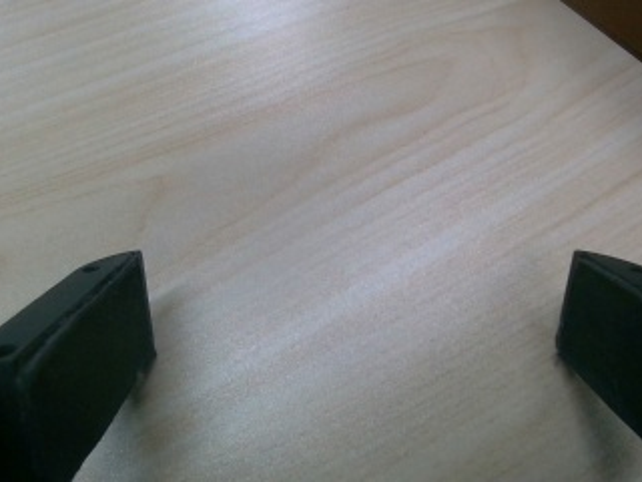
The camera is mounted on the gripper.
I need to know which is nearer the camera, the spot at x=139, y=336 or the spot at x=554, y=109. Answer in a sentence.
In the depth comparison of the spot at x=139, y=336 and the spot at x=554, y=109, the closer one is the spot at x=139, y=336.
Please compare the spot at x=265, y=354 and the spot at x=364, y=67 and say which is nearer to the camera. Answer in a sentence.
Of the spot at x=265, y=354 and the spot at x=364, y=67, the camera is closer to the spot at x=265, y=354.
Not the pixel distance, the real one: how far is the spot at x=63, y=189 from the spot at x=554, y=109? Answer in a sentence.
The spot at x=554, y=109 lies at a distance from the spot at x=63, y=189 of about 0.143 m.
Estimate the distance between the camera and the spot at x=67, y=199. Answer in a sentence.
Along the camera's viewing axis, the spot at x=67, y=199 is 0.112 m out.
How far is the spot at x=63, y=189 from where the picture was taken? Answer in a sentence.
Seen from the camera, the spot at x=63, y=189 lies at a depth of 0.113 m.
